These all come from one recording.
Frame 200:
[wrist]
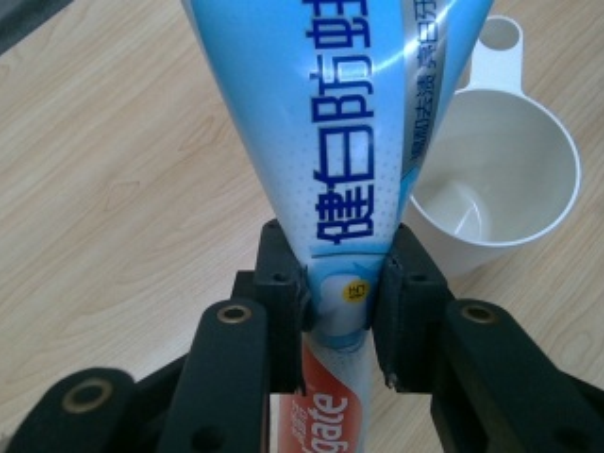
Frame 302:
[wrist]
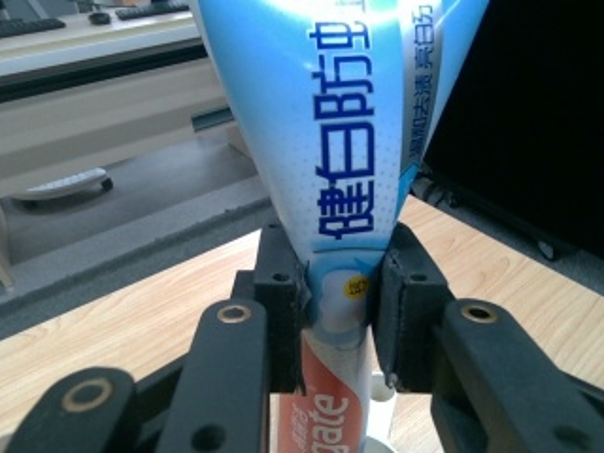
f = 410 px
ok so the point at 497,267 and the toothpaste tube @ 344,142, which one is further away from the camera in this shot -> The point at 497,267.
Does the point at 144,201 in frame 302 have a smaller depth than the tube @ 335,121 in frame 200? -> No.
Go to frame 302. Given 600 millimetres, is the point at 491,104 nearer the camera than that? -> No.
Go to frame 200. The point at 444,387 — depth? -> 75 millimetres.
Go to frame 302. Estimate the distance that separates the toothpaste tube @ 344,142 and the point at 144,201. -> 1931 millimetres.
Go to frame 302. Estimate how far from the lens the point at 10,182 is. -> 1284 millimetres.
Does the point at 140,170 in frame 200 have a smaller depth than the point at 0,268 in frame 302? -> Yes.
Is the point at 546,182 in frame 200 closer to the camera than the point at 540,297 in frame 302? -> Yes.
